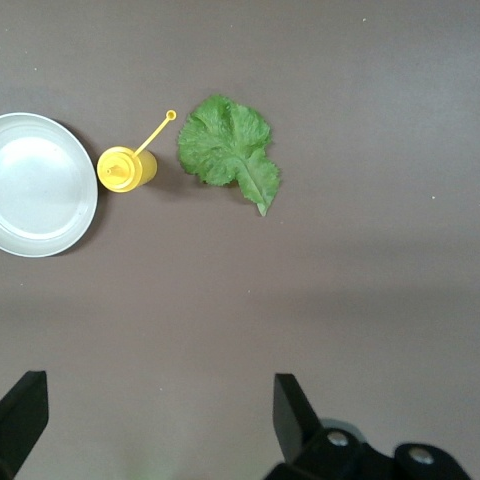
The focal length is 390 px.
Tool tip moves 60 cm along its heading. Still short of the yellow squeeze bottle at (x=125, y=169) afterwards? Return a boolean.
false
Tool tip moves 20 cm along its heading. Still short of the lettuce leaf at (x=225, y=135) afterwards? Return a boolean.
true
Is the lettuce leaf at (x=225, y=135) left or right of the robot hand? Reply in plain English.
Relative to the gripper, the lettuce leaf at (x=225, y=135) is on the right.
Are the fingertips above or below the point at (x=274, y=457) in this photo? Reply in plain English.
The fingertips appear above the point at (x=274, y=457) in the photo.
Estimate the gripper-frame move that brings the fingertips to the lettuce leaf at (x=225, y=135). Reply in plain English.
The hand-frame displacement from the fingertips to the lettuce leaf at (x=225, y=135) is 6.2 cm right, 15.8 cm up and 36.6 cm forward.
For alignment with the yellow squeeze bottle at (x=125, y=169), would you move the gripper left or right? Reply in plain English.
For alignment with the yellow squeeze bottle at (x=125, y=169), the direction of travel is left.
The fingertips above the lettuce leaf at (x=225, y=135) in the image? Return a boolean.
False.
